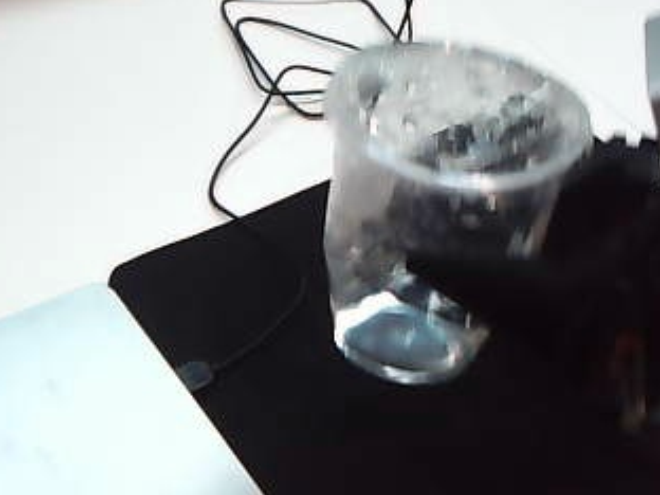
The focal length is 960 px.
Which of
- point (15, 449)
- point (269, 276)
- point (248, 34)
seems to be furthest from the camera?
point (248, 34)

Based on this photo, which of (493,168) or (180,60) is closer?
(493,168)

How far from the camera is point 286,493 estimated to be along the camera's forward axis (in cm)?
43.3

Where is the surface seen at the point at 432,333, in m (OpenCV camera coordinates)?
(0.042, 0.035, 0.398)

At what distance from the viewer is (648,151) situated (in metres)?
0.40

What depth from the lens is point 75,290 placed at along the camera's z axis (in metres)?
0.46

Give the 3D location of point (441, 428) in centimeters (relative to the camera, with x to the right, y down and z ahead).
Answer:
(5.4, 8.9, 47.9)

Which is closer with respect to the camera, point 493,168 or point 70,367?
point 493,168

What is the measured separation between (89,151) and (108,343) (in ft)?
0.51

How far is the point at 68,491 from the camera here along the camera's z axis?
39.3 cm

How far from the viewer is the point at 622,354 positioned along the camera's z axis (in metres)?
0.35

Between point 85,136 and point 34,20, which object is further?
point 34,20

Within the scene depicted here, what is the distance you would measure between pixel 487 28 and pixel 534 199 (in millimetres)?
441

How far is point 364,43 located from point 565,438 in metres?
0.33

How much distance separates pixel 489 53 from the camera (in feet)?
1.21

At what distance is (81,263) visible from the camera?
1.638ft

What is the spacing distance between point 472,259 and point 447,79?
0.07 m

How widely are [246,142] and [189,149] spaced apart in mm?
38

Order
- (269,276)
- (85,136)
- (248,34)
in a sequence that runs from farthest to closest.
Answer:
(248,34)
(85,136)
(269,276)

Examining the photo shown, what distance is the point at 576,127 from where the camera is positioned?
1.161 ft

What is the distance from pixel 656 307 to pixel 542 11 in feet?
1.60

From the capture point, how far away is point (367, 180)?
0.34 m

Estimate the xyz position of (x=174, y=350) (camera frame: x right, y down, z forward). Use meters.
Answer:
(-0.077, 0.051, 0.470)
